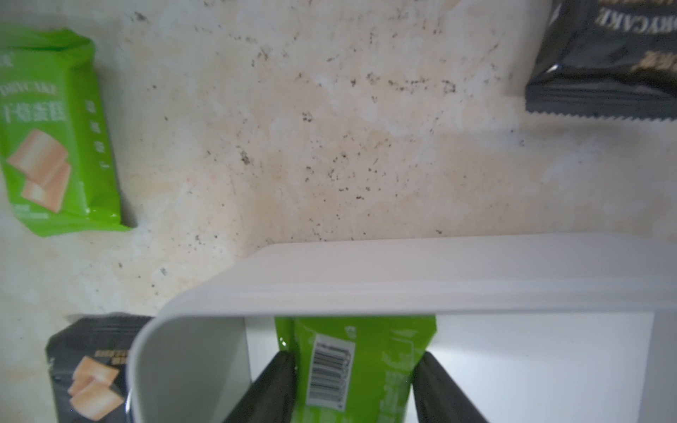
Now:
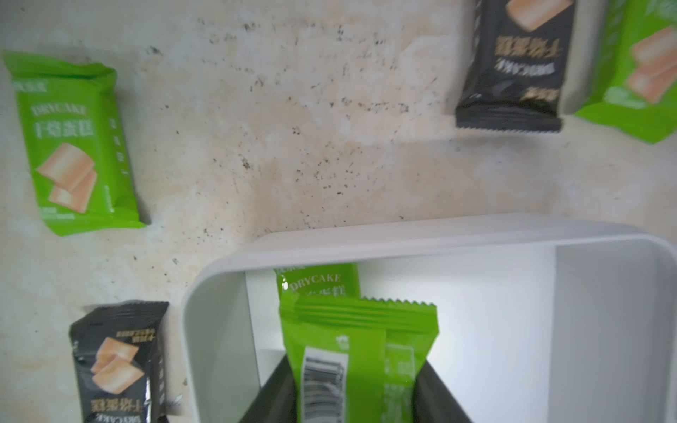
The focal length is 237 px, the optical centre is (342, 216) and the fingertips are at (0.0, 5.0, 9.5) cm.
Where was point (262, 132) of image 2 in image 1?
[265, 118]
